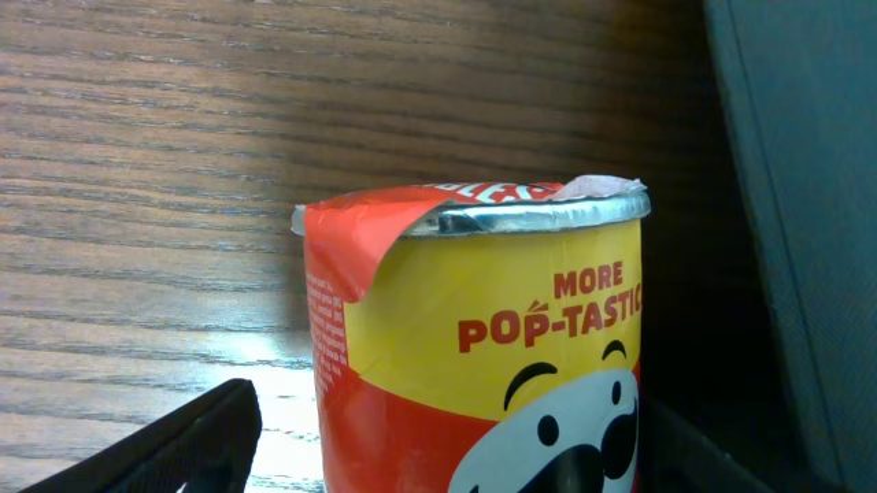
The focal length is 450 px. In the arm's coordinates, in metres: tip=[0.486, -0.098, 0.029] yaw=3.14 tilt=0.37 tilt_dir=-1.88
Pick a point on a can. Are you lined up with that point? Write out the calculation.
Can: at (480, 344)
Going straight down, the gripper lands at: (437, 404)
Offset right in the picture ≈ 0.003 m
Offset up in the picture ≈ 0.023 m
Picture right, in the arm's axes = (cos(yaw), sin(yaw)) = (cos(3.14), sin(3.14)) = (-1.000, 0.002)
Picture up, in the arm's axes = (-sin(yaw), cos(yaw)) = (-0.002, -1.000)
Move = offset right * picture right + offset up * picture up = 0.003 * (-1.000, 0.002) + 0.023 * (-0.002, -1.000) = (-0.003, -0.023) m
New position = tip + move = (0.486, -0.098) + (-0.003, -0.023) = (0.483, -0.121) m
Distance to move = sqrt((-0.003)^2 + (-0.023)^2) = 0.023 m
Lined up (within 0.02 m)? 0.023 >= 0.02, so no
